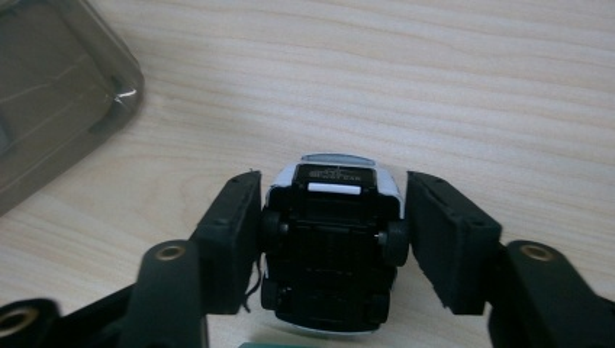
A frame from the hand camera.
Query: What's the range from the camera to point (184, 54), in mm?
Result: 166 millimeters
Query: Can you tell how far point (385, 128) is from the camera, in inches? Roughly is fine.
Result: 6 inches
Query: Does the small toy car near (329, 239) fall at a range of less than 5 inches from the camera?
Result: Yes
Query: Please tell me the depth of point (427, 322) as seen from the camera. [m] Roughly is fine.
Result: 0.12 meters
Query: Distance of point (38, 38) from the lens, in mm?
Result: 178 millimeters
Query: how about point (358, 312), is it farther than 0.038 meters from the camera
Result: Yes
